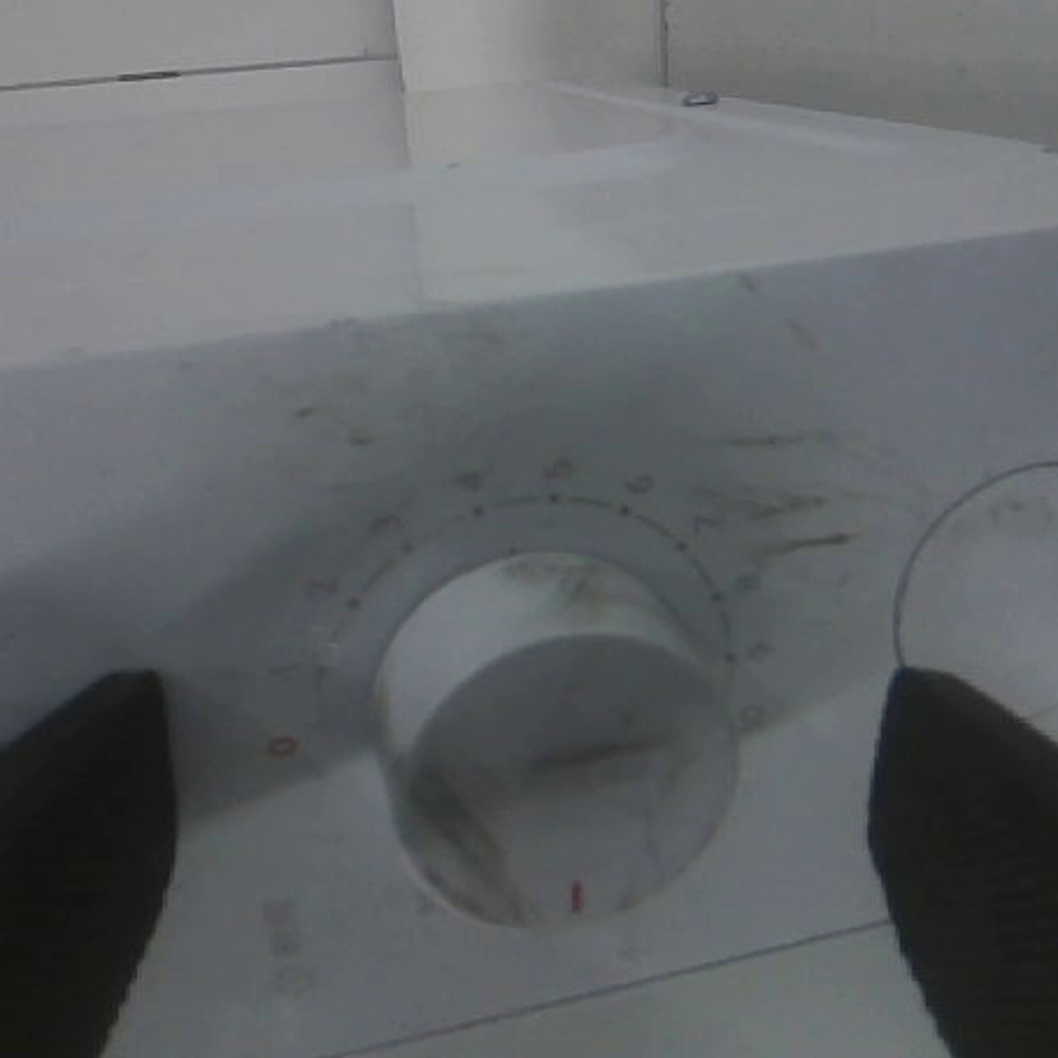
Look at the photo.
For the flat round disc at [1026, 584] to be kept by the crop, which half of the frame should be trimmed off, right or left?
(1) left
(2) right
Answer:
1
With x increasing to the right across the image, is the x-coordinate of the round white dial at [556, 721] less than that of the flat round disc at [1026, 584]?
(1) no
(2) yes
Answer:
2
